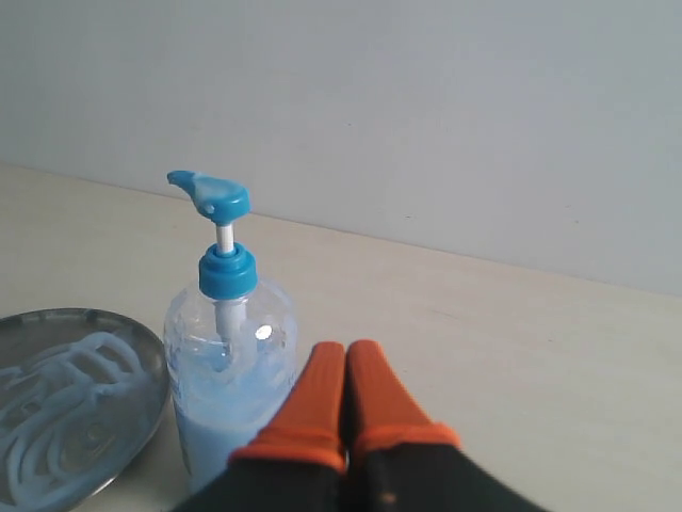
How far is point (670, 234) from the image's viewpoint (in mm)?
617

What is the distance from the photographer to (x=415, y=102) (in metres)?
0.635

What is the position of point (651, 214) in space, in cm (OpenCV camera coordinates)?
(36.1, -2.4, 61.3)

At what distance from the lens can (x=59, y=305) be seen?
2.015 feet

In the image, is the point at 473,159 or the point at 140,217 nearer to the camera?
the point at 473,159

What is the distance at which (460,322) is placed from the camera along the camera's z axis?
0.605 m

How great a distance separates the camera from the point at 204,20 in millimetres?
671

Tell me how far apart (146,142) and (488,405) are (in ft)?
2.011

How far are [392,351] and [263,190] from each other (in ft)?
1.101

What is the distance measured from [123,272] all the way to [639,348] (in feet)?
2.017

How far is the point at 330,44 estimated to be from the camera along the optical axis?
0.633 meters

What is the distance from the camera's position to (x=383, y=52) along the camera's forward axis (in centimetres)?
61.7

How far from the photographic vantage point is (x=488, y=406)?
0.503m

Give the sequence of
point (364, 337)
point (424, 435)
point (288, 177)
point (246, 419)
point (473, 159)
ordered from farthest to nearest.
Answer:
point (288, 177) → point (473, 159) → point (364, 337) → point (246, 419) → point (424, 435)

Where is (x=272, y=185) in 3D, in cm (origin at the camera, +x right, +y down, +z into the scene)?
(-9.9, -7.4, 77.1)

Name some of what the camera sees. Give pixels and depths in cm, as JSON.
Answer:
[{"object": "blue bottle", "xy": [228, 363], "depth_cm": 32.5}, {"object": "steel plate", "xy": [150, 368], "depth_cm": 52.9}]

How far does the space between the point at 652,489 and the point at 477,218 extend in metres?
0.351

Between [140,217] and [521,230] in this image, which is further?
[140,217]
